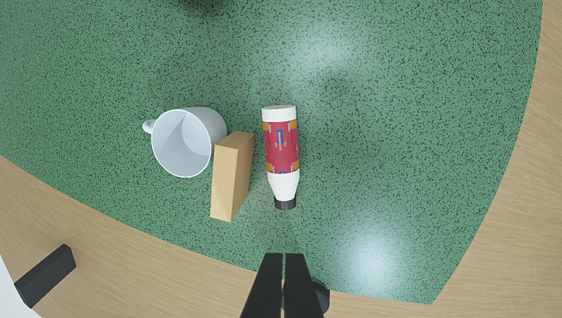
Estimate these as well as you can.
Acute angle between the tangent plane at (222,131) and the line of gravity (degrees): 7°
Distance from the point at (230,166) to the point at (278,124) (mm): 74 mm
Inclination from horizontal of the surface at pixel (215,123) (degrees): 84°
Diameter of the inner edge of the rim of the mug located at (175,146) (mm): 84 mm
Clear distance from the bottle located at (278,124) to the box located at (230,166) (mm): 17 mm
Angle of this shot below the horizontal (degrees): 69°
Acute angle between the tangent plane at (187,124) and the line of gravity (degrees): 90°
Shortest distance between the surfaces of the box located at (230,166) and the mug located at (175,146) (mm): 6 mm
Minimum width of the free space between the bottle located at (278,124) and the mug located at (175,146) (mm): 55 mm
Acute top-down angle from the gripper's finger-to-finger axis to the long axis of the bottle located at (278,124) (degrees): 85°
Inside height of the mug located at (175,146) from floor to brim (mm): 67 mm
